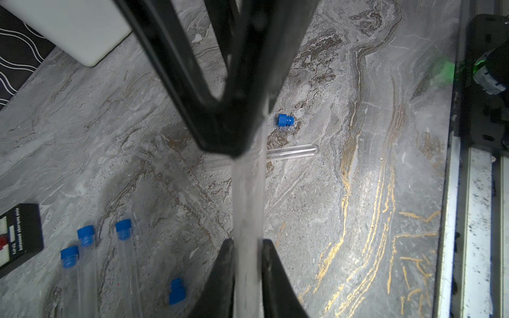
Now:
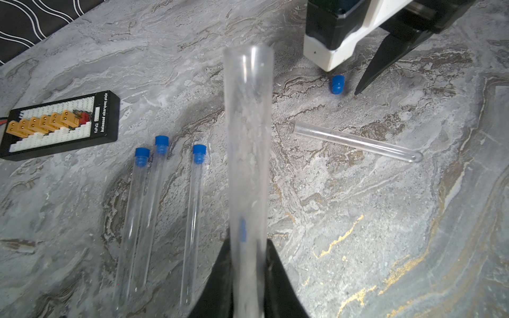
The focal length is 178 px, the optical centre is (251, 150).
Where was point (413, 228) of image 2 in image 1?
[329, 215]
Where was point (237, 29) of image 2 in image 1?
[136, 88]
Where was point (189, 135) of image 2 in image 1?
[113, 213]
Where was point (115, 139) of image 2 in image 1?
[41, 248]
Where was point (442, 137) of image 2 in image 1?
[333, 121]
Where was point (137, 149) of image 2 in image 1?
[62, 252]
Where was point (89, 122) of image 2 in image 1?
[6, 245]
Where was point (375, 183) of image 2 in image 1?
[288, 187]
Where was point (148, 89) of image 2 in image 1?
[64, 183]
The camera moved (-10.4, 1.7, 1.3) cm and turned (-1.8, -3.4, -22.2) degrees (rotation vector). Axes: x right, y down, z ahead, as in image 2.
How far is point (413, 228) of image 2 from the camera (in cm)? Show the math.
Match in image 1: (329, 215)
Lens distortion: small
Corrected for the turn = (329, 215) rotated by (1.8, 3.4, 22.2) degrees = (311, 237)
Shift in x = 311 - 413 = -102 px
Pixels from centre = 311 - 251 = 60 px
Depth = (focal length * move right - pixels from centre * move ahead) / shift = (178 * (-10.4) - 60 * 1.3) / (-102) = (-1851.2 - 78) / (-102) = -1929.2 / (-102) = 18.9 cm
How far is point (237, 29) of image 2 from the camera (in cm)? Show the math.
Match in image 1: (136, 88)
Lens distortion: small, but non-square pixels can throw off triangulation
Depth ~ 30.2 cm
